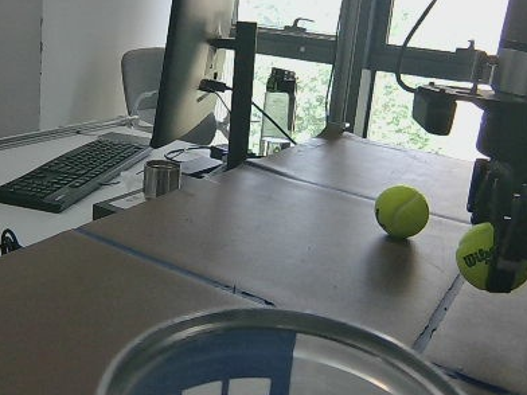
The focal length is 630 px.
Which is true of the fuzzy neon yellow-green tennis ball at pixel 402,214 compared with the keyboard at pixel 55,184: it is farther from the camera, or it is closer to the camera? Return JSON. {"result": "closer"}
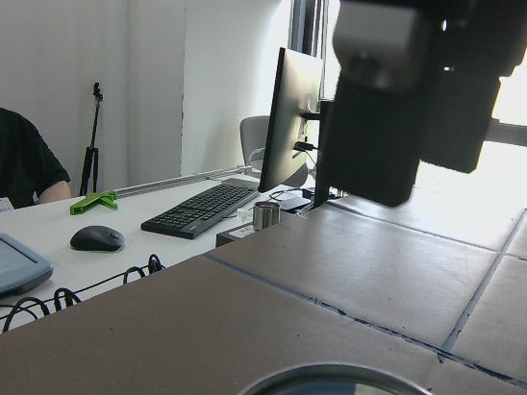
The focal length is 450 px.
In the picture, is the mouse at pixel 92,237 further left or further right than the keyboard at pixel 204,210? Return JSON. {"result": "left"}
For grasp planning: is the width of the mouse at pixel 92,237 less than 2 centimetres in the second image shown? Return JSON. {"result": false}
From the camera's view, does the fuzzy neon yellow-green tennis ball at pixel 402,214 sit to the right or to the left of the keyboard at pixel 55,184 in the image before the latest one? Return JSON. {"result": "right"}
